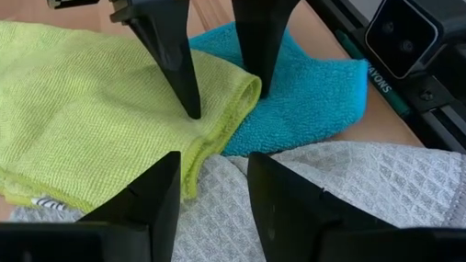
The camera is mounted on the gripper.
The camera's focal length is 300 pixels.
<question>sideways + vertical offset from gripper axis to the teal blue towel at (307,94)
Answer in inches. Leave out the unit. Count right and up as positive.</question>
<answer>+2.6, +0.1</answer>
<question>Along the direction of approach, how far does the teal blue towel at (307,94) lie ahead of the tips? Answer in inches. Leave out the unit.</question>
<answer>3.5</answer>
